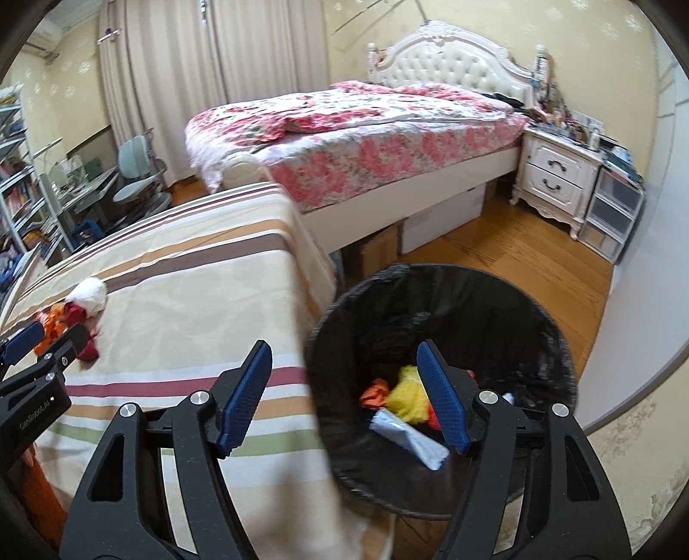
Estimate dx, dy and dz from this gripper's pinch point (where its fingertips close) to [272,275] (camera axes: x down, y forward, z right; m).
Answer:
(-0.039, 0.086, -0.062)

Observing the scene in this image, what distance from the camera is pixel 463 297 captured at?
293 millimetres

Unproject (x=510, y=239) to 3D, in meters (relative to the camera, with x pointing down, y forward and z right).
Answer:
(-0.209, 1.221, 0.891)

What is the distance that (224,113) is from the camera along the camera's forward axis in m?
1.460

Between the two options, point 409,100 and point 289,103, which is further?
point 289,103

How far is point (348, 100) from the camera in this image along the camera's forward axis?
3.722 ft

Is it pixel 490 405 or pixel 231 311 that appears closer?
pixel 490 405

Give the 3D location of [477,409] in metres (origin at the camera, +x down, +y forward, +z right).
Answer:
(0.041, 0.068, 0.041)

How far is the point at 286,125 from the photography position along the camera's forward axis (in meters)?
0.599

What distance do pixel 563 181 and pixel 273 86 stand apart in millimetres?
2805

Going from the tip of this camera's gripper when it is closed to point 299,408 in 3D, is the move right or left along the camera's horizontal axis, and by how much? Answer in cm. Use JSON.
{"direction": "left", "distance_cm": 2.7}

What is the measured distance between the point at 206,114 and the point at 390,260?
1.636 meters

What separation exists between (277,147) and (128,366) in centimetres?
59.8

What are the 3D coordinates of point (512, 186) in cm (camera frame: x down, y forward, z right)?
(-63.8, 151.2, 116.6)

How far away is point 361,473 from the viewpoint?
0.169 m

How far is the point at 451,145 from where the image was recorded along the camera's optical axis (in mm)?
890

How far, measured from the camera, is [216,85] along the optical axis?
1912 millimetres

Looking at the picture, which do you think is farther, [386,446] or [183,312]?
[386,446]

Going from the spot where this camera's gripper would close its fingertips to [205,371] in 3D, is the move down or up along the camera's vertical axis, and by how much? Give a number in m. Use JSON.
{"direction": "down", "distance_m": 0.025}

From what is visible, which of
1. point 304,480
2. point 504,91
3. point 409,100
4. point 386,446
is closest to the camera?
point 304,480

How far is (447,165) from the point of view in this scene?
94.7 centimetres

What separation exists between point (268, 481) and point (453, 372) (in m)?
0.105

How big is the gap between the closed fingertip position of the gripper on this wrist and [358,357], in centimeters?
17.9

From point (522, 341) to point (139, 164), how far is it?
271.6cm

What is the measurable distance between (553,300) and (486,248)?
1.398 feet

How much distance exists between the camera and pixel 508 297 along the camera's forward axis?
0.265 metres

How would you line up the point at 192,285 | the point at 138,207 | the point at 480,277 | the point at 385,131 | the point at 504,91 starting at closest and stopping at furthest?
the point at 192,285
the point at 480,277
the point at 385,131
the point at 504,91
the point at 138,207
